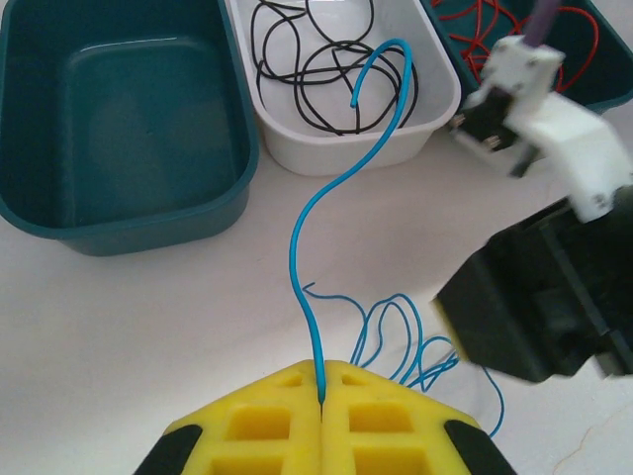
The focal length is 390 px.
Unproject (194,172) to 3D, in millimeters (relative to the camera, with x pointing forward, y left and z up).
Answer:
(319, 101, 53)

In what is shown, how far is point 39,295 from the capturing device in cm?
27.0

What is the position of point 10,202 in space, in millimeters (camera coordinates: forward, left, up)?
(231, 184, 21)

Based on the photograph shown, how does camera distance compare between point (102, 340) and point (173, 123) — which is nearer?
point (102, 340)

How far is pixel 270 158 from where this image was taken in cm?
33.4

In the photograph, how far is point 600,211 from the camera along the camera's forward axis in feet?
0.449

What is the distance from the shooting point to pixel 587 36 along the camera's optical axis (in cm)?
36.5

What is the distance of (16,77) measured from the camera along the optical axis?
27.7cm

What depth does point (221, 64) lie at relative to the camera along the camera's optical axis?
0.360 m

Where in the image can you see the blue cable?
(294, 248)

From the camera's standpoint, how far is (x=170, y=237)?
10.56 inches

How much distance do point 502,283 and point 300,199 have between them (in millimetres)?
192

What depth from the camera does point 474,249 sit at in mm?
316

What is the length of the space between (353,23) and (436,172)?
194 mm

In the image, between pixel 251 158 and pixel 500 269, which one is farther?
pixel 251 158

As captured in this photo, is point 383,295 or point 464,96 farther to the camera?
point 464,96

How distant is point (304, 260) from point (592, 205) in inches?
7.74

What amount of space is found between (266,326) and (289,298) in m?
0.026

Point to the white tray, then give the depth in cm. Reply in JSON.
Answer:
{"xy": [436, 108], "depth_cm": 32.0}
